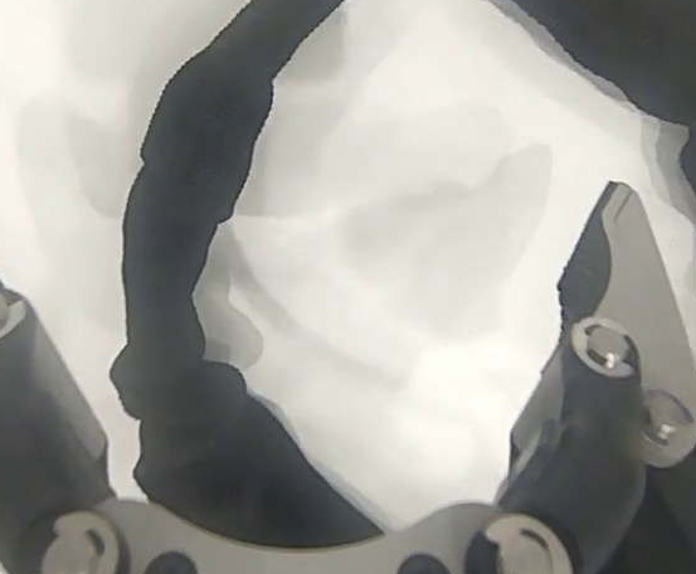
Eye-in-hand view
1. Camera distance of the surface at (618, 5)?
Roughly 118 mm.
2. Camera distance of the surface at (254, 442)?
Roughly 173 mm.
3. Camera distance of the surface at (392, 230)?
Roughly 159 mm.
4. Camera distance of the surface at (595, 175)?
Roughly 151 mm.
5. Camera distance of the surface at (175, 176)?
Roughly 124 mm.
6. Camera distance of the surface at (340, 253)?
Roughly 161 mm.
